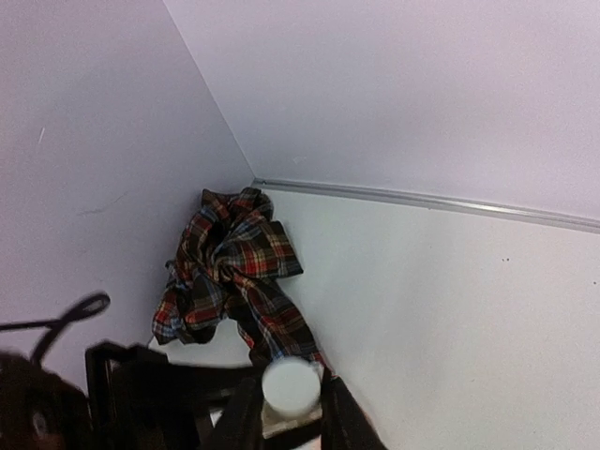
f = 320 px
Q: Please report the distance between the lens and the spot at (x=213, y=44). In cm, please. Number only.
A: 59.6
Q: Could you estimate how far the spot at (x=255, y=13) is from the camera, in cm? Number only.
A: 50.1
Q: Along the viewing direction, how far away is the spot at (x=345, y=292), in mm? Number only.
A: 574
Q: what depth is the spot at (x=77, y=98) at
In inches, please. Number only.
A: 17.7
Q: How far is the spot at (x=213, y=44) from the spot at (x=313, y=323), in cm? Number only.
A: 59.4
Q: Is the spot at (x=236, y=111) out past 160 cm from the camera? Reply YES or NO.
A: NO.
